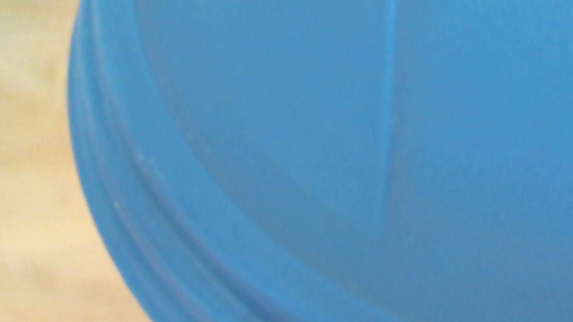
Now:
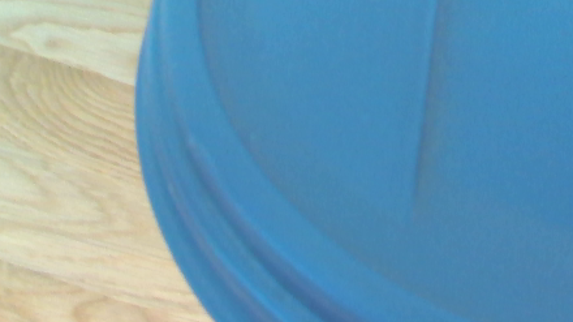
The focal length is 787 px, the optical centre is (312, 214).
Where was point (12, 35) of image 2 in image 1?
out of view
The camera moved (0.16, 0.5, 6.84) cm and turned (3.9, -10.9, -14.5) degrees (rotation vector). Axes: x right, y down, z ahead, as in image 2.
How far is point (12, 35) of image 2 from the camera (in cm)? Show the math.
Match in image 1: out of view, so can't triangulate
Depth: about 36.3 cm
